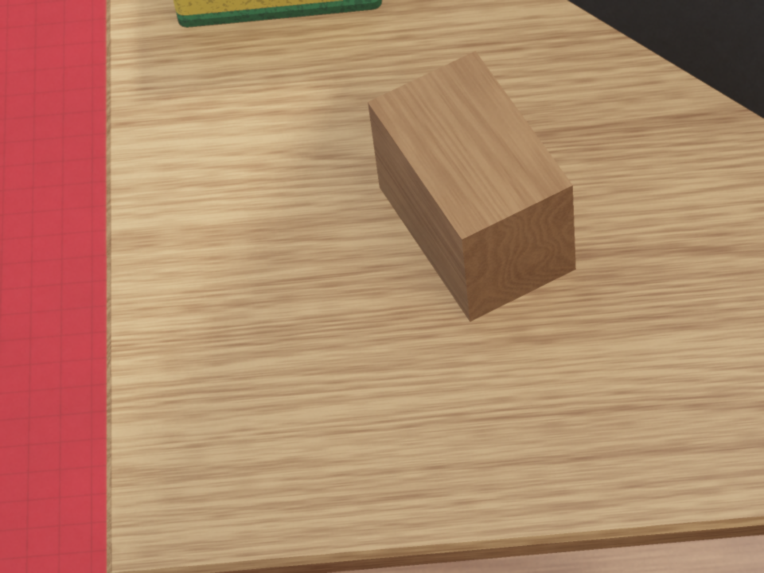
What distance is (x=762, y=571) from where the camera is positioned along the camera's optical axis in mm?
545

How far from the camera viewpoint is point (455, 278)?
0.911 meters

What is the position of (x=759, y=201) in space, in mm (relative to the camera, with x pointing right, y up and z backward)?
(126, 28, -937)

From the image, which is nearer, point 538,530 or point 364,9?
point 538,530

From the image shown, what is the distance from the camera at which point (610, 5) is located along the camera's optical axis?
0.973m

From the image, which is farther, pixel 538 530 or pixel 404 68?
pixel 404 68

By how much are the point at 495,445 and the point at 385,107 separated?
4.53 inches

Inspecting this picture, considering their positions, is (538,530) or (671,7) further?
(671,7)

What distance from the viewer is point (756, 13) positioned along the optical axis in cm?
91.4

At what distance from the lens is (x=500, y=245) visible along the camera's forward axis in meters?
0.894

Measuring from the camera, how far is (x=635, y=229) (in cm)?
93.5

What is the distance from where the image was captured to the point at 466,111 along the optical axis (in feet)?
2.978

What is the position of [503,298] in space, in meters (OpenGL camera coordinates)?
(0.040, -0.004, -0.919)

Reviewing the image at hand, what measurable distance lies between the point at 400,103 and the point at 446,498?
13.0 centimetres

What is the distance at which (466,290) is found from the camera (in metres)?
0.904

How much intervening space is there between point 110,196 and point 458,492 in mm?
168

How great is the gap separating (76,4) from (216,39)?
0.952 metres

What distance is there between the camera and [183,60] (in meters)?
0.990

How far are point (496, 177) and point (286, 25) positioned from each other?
137mm

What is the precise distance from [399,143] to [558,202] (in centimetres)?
5.5

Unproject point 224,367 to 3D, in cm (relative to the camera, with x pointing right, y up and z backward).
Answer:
(-5.1, -2.6, -91.8)
